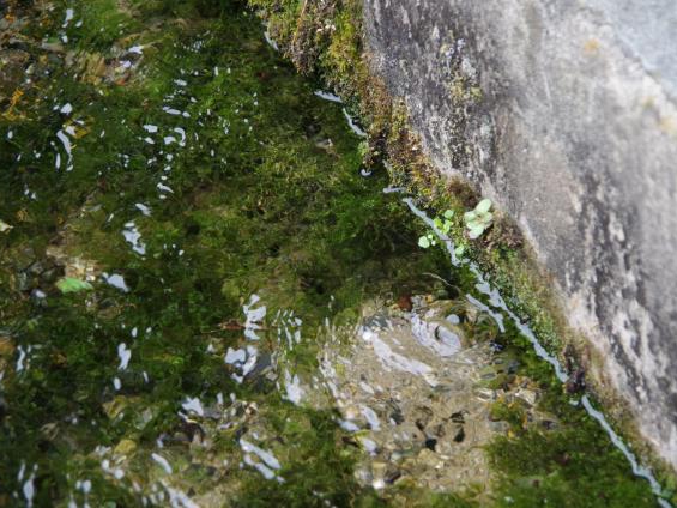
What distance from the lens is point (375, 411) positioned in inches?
109

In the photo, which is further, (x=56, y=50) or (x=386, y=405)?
(x=56, y=50)

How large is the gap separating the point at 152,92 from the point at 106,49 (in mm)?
441

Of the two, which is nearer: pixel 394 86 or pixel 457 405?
pixel 457 405

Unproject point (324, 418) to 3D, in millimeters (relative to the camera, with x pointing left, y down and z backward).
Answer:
(49, 568, -2773)

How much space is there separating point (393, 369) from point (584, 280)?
744mm

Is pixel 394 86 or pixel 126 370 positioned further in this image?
pixel 394 86

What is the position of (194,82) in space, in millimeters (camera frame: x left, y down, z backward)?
(703, -841, -3951)

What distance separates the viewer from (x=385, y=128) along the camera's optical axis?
139 inches

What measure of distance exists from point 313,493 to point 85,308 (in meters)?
1.16

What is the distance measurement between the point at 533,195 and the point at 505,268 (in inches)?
15.3

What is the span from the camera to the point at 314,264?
3231 millimetres

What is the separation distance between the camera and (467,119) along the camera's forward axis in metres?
2.99

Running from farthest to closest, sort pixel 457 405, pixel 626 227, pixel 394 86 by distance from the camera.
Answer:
pixel 394 86 > pixel 457 405 > pixel 626 227

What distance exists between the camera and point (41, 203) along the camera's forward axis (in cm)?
344

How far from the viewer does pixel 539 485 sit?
101 inches

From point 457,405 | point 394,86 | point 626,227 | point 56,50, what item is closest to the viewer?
point 626,227

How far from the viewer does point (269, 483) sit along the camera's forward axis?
2.62 metres

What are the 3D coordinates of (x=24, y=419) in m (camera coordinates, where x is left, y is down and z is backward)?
(1.07, 0.57, -2.77)

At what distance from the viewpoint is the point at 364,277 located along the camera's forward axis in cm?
318

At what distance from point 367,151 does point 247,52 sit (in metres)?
0.97

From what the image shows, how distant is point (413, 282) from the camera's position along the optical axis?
10.4 feet

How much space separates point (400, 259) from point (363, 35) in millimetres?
1044
